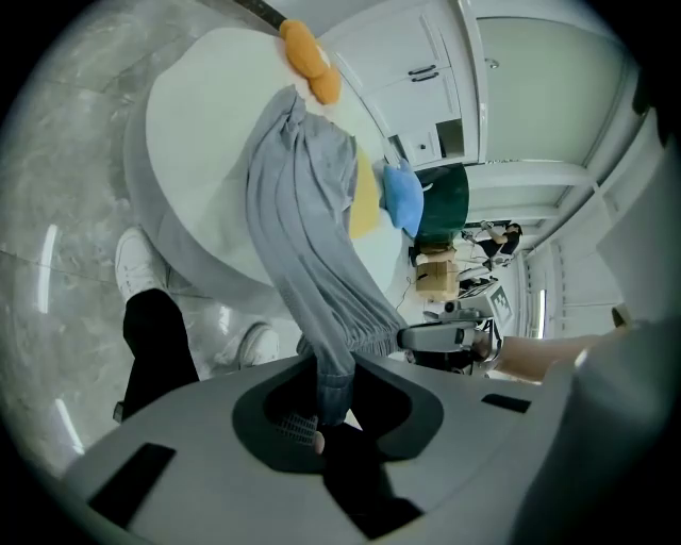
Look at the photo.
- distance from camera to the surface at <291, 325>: 50.5 centimetres
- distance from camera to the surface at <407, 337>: 16.9 centimetres
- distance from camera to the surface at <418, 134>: 68.1 centimetres
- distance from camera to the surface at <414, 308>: 209.3 centimetres
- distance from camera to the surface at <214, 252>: 17.6 centimetres
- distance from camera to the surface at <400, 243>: 64.2 centimetres
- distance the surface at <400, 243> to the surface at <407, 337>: 54.6 centimetres
